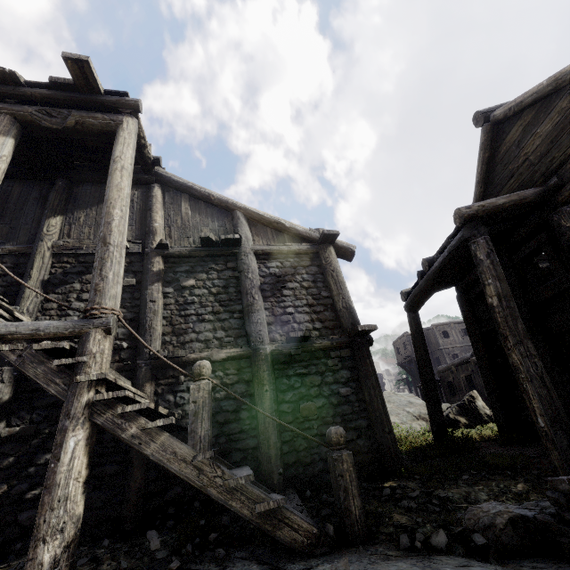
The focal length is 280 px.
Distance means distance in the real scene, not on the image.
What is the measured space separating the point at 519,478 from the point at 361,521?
322 cm

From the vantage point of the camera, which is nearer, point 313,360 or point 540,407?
point 540,407

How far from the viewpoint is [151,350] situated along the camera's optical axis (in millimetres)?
4273

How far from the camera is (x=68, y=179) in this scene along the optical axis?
26.3 ft

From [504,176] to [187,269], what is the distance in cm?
909

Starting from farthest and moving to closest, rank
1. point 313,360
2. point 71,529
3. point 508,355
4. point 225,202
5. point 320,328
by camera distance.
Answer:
point 225,202, point 320,328, point 313,360, point 508,355, point 71,529

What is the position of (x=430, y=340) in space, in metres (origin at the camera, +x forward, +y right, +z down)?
(34.16, 17.45, 6.67)

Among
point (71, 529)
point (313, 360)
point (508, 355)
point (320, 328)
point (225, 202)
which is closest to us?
point (71, 529)

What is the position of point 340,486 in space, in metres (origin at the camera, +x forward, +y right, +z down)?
(3.74, 0.73, 2.65)

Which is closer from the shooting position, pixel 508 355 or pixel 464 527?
pixel 464 527

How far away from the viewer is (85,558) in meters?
3.79

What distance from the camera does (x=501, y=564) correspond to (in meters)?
3.00

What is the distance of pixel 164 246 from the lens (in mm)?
7336

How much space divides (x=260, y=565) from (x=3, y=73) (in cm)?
969

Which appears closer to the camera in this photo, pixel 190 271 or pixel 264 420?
pixel 264 420

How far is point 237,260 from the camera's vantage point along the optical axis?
25.4 feet

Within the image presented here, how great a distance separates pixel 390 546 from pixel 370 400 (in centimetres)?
317

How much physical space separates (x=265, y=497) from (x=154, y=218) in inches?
278

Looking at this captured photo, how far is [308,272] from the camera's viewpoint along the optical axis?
802 centimetres

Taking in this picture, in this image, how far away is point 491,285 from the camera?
5758 millimetres

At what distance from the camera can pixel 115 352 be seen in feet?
20.2

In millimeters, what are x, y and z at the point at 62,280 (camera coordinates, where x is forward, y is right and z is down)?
(6695, -5220, -94)

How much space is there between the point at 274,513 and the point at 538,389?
4.73m
